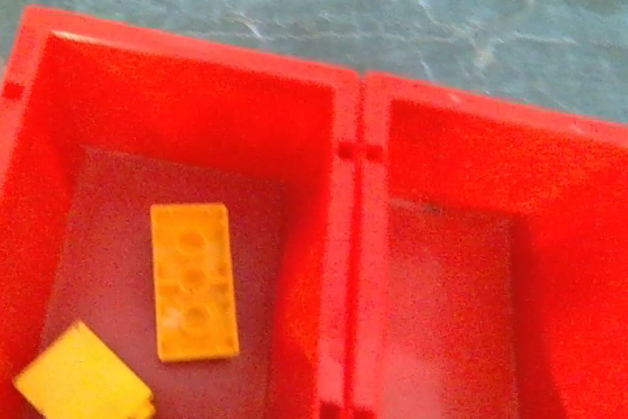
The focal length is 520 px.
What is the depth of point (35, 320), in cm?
20.5
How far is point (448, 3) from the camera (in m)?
0.311
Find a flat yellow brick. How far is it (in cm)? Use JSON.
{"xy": [193, 281], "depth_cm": 20.7}
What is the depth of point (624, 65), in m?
0.318
